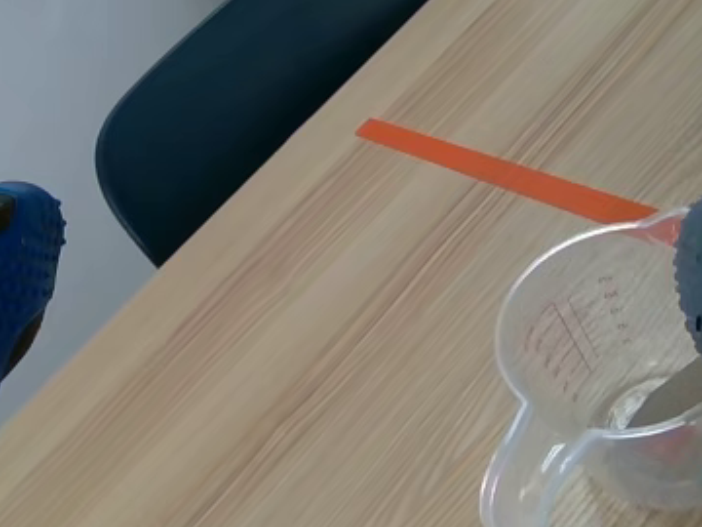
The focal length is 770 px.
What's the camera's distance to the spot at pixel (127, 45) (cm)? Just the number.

150.1

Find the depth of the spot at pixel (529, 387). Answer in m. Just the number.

0.299

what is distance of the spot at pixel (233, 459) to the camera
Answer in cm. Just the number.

44.5

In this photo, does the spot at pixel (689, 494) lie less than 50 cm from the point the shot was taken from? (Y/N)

Y.

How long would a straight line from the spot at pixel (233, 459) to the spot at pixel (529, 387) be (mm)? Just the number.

210

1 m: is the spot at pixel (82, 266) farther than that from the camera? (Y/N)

Y.

